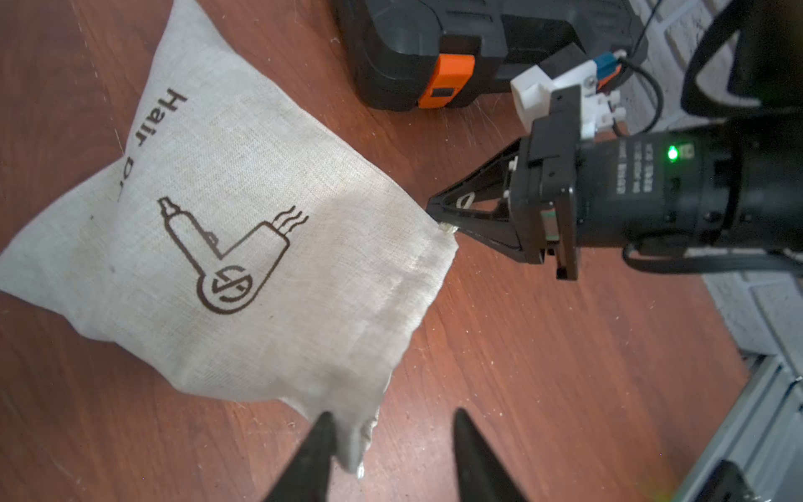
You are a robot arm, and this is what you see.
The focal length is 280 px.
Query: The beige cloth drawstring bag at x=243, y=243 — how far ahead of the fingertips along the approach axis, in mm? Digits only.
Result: 99
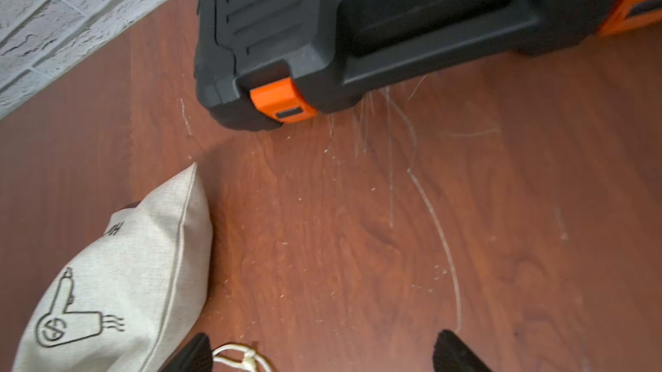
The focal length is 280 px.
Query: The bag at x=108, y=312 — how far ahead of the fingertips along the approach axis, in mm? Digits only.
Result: 108
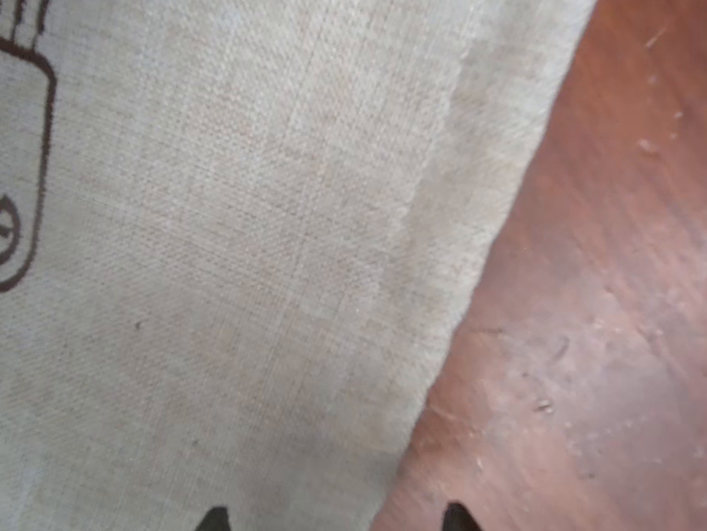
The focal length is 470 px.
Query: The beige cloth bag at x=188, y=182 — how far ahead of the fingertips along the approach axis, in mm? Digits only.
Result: 36
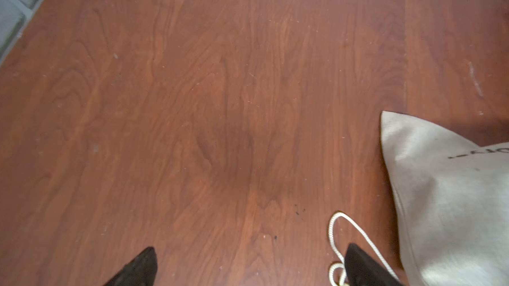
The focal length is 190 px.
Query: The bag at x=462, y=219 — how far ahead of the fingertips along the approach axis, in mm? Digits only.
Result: 56
